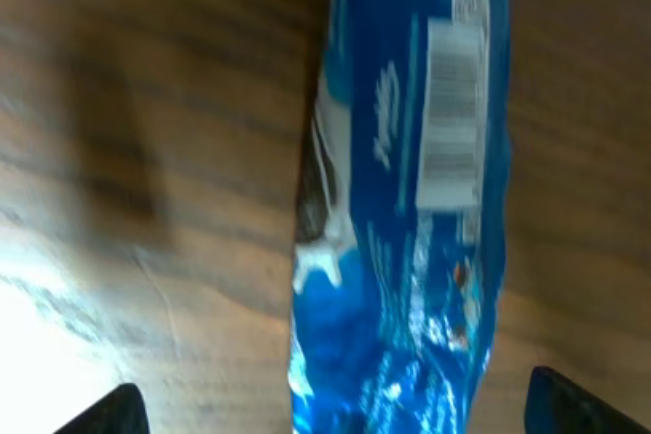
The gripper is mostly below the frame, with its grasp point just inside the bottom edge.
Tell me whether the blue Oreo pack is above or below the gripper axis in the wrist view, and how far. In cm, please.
2.4 up
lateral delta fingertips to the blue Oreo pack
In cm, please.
1.7 to the right
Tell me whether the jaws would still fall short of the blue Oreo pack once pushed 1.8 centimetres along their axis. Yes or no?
Yes.
